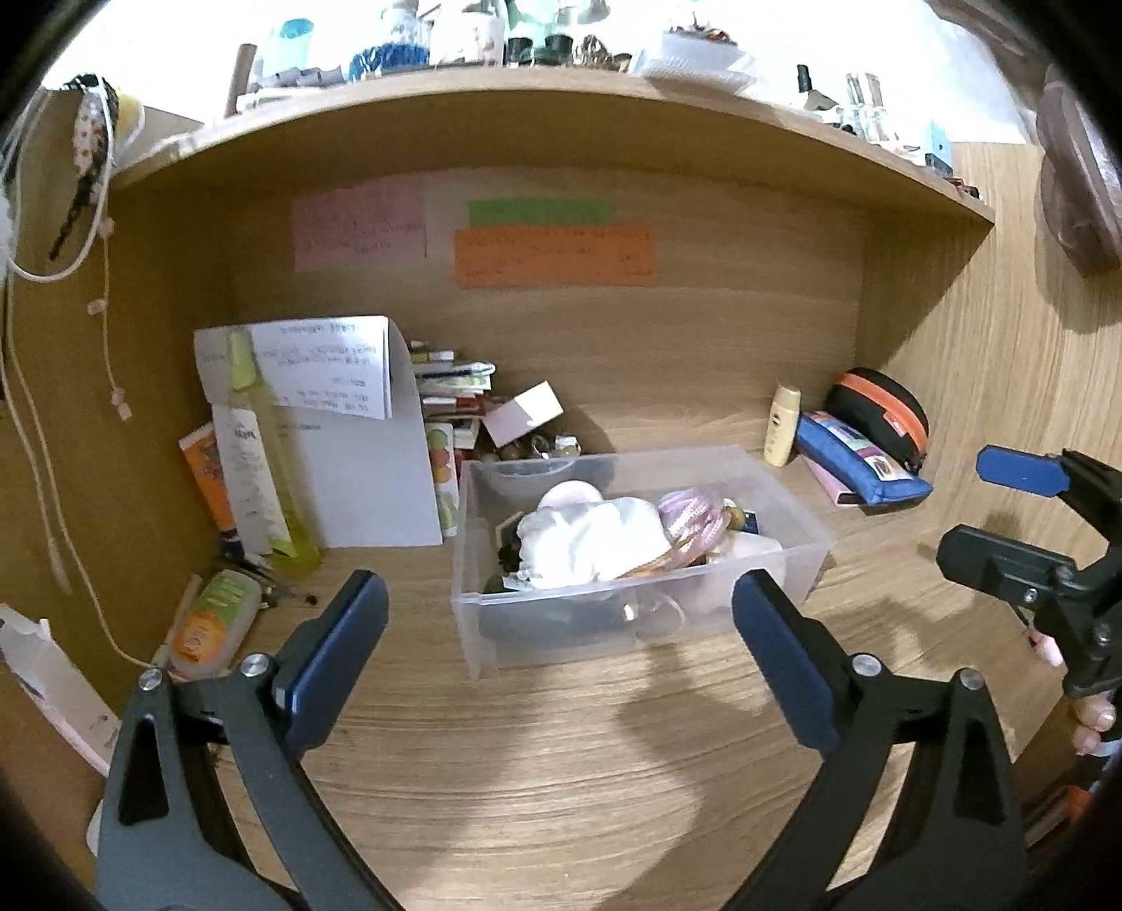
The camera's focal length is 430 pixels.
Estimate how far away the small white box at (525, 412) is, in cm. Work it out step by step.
True size ≈ 7.2 cm
Edges: (487, 432), (556, 397)
Size in pixels = √((556 − 487)² + (432 − 397)²) = 77 px
Distance from the camera = focal length × true size / size in pixels = 430 × 7.2 / 77 = 40.2 cm
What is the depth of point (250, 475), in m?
0.28
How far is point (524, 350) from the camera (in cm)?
44.7
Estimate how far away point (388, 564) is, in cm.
35.2
